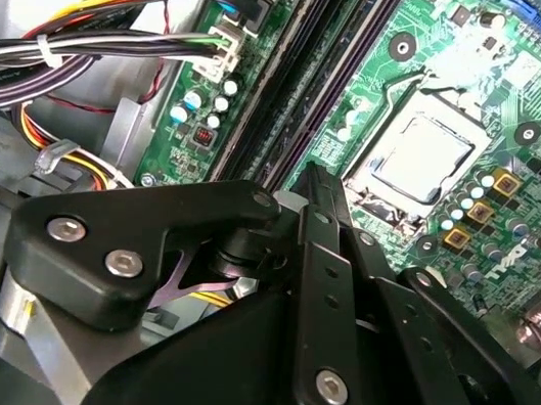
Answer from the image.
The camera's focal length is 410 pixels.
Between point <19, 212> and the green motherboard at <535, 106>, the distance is 205 mm.
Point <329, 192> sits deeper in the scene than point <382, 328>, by 60 mm.
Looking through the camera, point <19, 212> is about 73 mm away.
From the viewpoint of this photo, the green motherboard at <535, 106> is 183 mm away.
